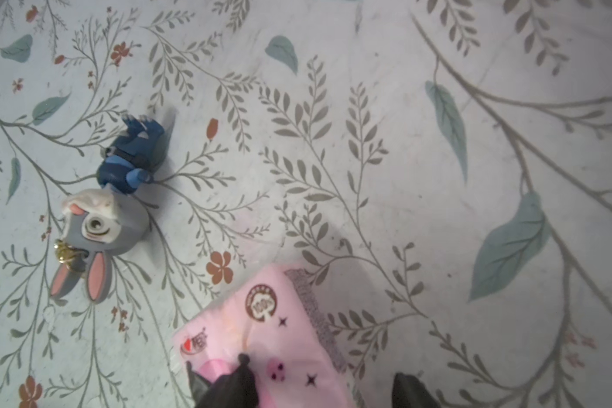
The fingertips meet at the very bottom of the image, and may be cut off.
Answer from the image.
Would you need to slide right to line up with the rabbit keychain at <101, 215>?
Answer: No
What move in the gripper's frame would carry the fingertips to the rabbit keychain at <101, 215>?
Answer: 9.1 centimeters left, 3.7 centimeters up, 4.8 centimeters forward
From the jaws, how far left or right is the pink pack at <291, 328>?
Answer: 0.8 centimeters left
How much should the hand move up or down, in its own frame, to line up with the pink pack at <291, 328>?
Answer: 2.2 centimeters up
